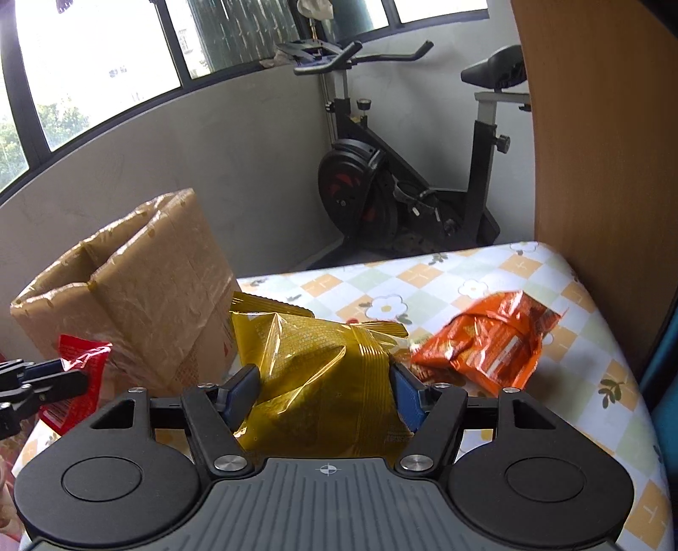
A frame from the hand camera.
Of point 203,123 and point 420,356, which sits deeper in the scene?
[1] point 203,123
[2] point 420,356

[1] point 203,123

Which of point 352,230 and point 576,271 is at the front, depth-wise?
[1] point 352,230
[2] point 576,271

[2] point 576,271

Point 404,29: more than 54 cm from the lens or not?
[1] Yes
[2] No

[1] Yes

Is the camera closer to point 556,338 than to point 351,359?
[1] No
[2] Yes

[1] No

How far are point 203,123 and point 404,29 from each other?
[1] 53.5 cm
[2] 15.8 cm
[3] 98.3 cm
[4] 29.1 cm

[3] 98.3 cm

